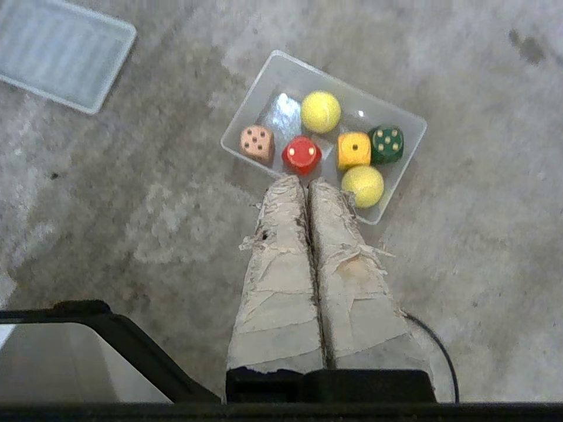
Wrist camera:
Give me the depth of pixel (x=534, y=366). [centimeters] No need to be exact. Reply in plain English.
Measured from the camera, pixel (x=534, y=366) is 59 cm away.

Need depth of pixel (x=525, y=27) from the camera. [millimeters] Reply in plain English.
Pixel (x=525, y=27) appears at a camera distance of 662 mm.

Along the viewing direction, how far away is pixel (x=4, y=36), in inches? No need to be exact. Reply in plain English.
The camera sees pixel (x=4, y=36) at a depth of 28 in.

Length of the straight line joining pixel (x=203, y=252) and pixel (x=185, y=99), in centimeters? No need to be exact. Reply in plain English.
In the real scene, pixel (x=203, y=252) and pixel (x=185, y=99) are separated by 27 cm, point to point.

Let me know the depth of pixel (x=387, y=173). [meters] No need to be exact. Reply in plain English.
The distance between the lens and pixel (x=387, y=173) is 0.60 m.

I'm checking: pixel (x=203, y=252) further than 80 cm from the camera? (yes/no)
No.

